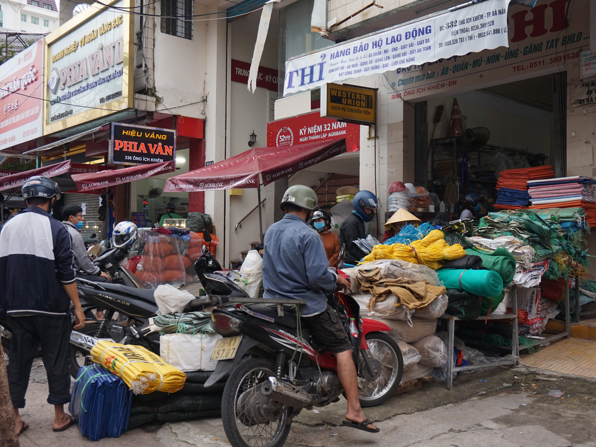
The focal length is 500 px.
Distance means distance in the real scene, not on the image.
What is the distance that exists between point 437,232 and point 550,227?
1.52 metres

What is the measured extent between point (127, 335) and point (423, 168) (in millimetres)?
6382

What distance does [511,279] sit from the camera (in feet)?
16.5

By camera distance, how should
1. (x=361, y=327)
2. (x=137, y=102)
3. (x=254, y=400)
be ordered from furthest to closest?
(x=137, y=102) > (x=361, y=327) > (x=254, y=400)

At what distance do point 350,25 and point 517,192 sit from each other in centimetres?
361

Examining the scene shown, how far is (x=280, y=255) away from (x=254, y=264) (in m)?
0.87

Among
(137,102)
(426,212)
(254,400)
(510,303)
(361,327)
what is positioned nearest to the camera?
(254,400)

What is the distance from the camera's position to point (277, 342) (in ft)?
11.6

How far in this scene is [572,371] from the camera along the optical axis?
17.3 ft

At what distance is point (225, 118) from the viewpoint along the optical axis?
43.6 feet

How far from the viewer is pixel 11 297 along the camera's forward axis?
3.71 m

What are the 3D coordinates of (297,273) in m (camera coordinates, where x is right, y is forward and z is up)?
(0.00, 3.67, -0.36)

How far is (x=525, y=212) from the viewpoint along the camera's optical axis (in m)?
6.02

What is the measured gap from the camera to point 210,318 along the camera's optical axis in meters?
4.27

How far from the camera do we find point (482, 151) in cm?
1078

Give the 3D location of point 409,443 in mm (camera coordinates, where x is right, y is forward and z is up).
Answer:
(821, 3709, -1622)

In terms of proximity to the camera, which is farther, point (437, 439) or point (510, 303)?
point (510, 303)

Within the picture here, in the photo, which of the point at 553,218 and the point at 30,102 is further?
the point at 30,102

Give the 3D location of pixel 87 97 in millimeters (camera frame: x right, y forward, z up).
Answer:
(-6089, 14509, 3647)

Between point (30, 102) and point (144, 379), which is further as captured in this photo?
point (30, 102)

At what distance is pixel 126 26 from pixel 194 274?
6938 mm

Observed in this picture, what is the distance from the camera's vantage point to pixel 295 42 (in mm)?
10719

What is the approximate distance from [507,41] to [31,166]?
2317 cm
